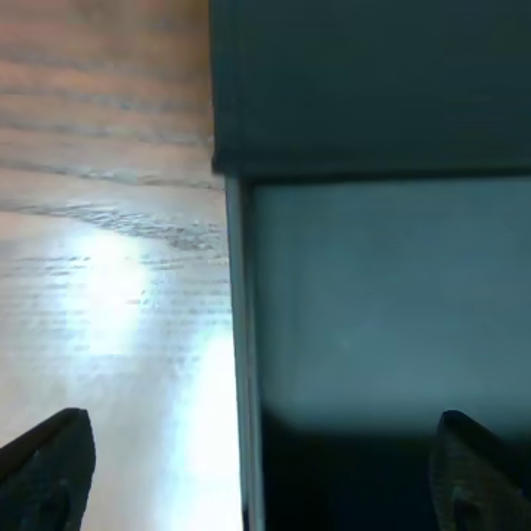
**How far is the container at column 449, row 266 from me, looking through this camera? In centimeters, please. Just the number.**
18.3

**In the left-right direction, how far is the container at column 449, row 266 from the fingers? In centimeters, please.**
7.3 right

